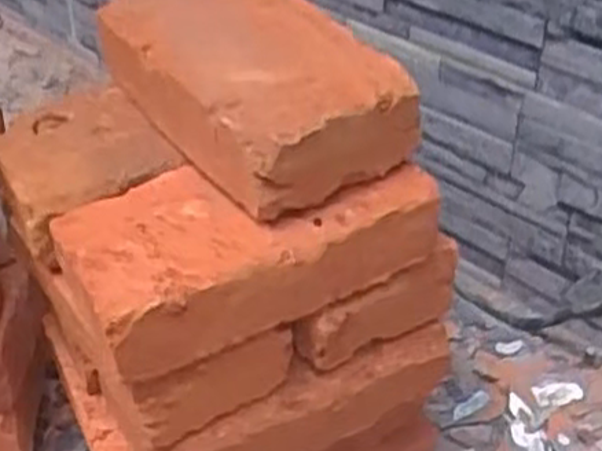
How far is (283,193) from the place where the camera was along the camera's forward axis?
0.511 m

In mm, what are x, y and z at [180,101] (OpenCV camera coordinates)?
(-67, -69, 547)

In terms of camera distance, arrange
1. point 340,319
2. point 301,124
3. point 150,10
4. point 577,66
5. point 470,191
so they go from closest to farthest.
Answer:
point 301,124
point 340,319
point 150,10
point 577,66
point 470,191

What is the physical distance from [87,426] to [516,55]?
0.422m

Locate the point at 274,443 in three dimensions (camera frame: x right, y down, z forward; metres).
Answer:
(-0.015, 0.125, 0.564)

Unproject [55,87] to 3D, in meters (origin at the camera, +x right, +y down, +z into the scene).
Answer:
(-0.299, -0.168, 1.199)

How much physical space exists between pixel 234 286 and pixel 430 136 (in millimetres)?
409

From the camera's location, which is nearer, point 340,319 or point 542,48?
point 340,319

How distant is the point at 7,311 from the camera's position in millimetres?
660

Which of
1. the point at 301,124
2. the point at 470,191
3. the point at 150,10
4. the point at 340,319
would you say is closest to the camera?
the point at 301,124

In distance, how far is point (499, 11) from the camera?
752mm

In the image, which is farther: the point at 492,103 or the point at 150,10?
the point at 492,103

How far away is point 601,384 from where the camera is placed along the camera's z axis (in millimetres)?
779

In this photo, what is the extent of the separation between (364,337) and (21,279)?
0.269m

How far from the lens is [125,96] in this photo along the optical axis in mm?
623

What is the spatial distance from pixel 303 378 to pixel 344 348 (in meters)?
0.029

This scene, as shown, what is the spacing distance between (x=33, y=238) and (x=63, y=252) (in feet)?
0.140

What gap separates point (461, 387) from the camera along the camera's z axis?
0.791m

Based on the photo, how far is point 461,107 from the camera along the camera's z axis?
83.0 cm

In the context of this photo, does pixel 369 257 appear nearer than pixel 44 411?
Yes

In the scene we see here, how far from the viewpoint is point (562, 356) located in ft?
2.701

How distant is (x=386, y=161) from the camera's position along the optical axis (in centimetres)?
53.5

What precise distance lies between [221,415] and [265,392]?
0.029 meters
